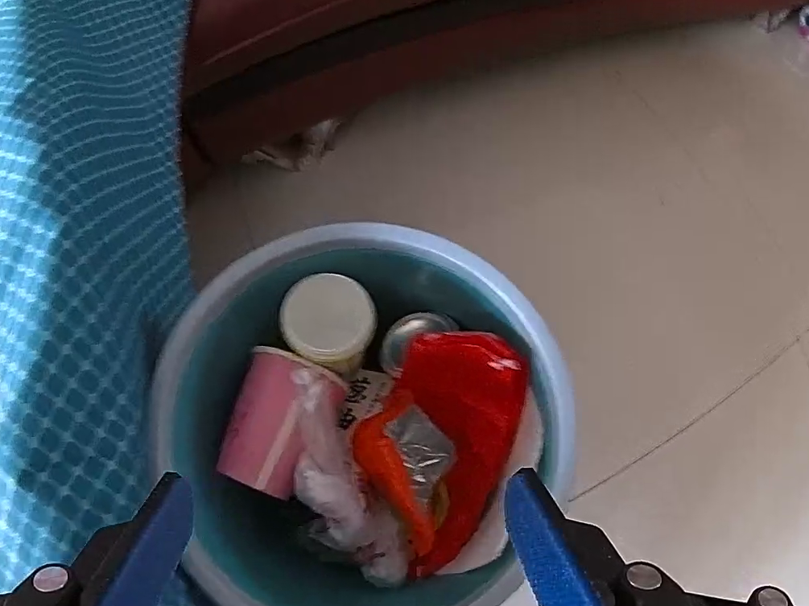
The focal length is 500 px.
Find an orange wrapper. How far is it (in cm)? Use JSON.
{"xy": [406, 453], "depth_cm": 27.4}
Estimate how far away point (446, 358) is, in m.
0.269
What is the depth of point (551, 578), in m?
0.084
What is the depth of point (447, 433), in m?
0.297
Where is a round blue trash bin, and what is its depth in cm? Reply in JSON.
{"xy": [551, 389], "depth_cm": 23.8}
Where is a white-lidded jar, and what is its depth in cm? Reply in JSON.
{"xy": [329, 316], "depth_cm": 29.0}
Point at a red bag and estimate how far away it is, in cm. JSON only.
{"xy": [470, 389], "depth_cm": 28.0}
